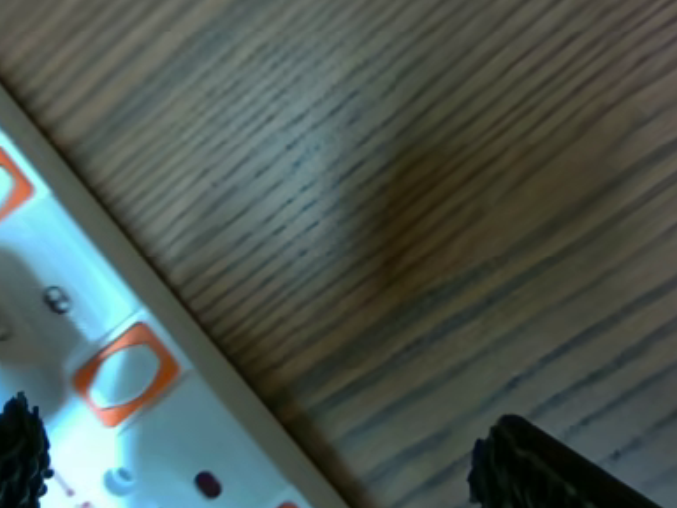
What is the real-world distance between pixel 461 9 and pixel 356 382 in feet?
0.316

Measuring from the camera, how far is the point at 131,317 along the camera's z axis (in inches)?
5.20

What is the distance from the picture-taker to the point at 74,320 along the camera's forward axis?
0.423 ft

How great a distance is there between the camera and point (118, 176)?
0.148 meters

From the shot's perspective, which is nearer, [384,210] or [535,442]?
[535,442]

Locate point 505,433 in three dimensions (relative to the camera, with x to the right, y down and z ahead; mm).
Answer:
(27, 29, 97)

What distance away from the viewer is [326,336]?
15.1cm

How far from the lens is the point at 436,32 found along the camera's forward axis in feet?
0.455

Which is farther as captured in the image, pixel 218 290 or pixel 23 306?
pixel 218 290

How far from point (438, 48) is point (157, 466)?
12.0 cm

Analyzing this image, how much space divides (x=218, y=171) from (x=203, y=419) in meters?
0.062

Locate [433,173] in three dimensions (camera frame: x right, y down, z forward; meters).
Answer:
(0.023, -0.020, 0.143)

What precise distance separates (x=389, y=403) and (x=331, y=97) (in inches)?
3.15

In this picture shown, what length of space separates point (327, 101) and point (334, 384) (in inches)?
2.88

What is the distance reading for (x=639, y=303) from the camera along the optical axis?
0.474 feet

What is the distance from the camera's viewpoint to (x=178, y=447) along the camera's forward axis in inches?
5.22

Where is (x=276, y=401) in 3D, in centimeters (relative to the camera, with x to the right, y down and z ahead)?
(-1.7, 3.9, 15.4)

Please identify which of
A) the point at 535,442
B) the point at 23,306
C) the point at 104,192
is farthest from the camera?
the point at 104,192

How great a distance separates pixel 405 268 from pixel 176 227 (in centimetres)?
6.1

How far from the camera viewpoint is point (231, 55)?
5.64 inches

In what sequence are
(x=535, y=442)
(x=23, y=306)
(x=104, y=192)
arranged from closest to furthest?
(x=535, y=442)
(x=23, y=306)
(x=104, y=192)

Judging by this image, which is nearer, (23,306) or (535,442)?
(535,442)

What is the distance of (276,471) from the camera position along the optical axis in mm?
135
